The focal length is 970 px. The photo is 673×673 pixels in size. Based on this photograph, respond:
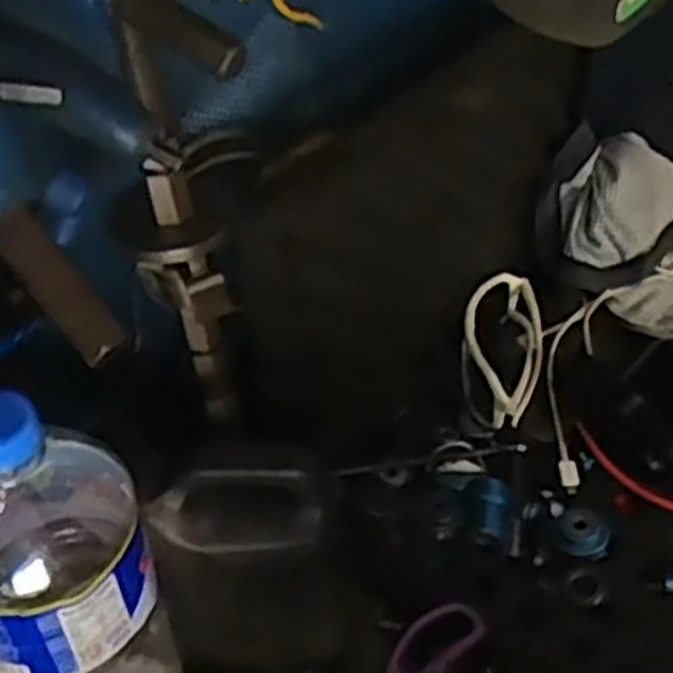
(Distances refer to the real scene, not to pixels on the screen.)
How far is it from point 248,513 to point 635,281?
0.382 m

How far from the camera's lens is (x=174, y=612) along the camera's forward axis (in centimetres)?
56.4

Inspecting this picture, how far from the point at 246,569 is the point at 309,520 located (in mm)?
54

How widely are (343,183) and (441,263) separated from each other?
0.148 meters

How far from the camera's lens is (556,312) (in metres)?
0.755

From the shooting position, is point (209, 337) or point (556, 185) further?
point (556, 185)

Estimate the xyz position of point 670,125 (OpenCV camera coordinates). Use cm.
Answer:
(27.3, -17.3, 77.9)

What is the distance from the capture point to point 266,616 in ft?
1.874

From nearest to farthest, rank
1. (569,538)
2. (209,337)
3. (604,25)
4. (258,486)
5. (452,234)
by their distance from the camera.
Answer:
(604,25)
(258,486)
(209,337)
(569,538)
(452,234)

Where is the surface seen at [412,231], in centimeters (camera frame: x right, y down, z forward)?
(5.1, -7.0, 64.9)

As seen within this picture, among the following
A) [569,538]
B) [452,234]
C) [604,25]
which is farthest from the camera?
[452,234]

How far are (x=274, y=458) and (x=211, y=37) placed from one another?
0.990ft

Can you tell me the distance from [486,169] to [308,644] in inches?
13.74

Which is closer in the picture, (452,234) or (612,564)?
(612,564)

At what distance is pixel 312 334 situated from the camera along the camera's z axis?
0.603 meters

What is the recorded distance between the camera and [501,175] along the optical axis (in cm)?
71.7

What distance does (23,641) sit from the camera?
0.412 meters

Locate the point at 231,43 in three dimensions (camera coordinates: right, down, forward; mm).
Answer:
(-25, -70, 237)

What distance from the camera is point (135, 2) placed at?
0.798 ft

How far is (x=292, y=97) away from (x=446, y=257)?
0.163m

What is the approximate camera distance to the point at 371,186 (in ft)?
1.926

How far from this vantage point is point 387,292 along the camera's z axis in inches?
25.84

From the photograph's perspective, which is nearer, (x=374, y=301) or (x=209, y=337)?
(x=209, y=337)
